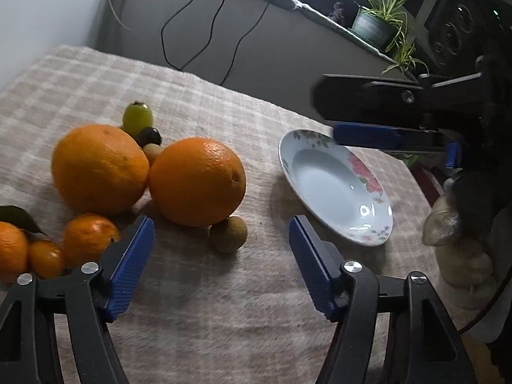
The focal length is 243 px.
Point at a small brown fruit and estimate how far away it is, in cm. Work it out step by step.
Position in the image: (229, 235)
Endpoints: (211, 245), (247, 226)
Span in the image = sqrt((247 - 211)^2 + (245 - 226)^2) = 41 px
Physical span ≈ 3.0 cm
Depth = focal length * physical span / span in the image = 243 * 3.0 / 41 = 17.8 cm
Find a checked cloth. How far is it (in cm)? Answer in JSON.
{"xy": [227, 326], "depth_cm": 13.4}
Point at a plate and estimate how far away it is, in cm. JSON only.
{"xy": [376, 220], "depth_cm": 25.1}
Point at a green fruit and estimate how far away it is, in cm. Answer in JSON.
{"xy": [137, 116], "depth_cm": 23.0}
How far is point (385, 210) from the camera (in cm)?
26.0
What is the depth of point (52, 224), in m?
0.139
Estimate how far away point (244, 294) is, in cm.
15.7
